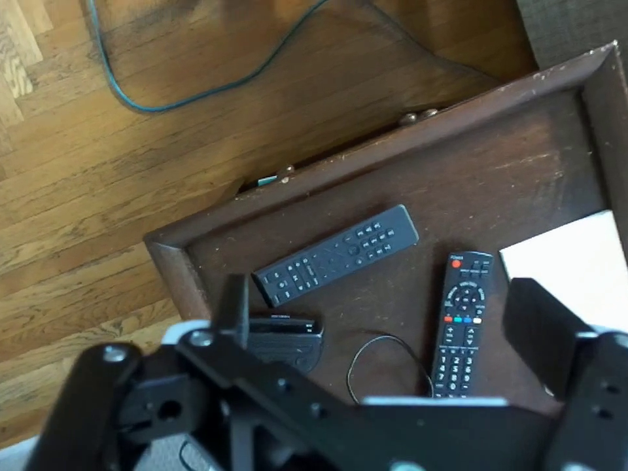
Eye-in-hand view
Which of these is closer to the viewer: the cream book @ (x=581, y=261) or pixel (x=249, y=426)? pixel (x=249, y=426)
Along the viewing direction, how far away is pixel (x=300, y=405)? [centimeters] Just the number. 8.6
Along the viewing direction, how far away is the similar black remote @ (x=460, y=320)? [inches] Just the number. 21.0
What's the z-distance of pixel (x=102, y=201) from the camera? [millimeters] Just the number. 1162
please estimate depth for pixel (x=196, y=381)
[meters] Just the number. 0.110
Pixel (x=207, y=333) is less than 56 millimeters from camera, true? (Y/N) N
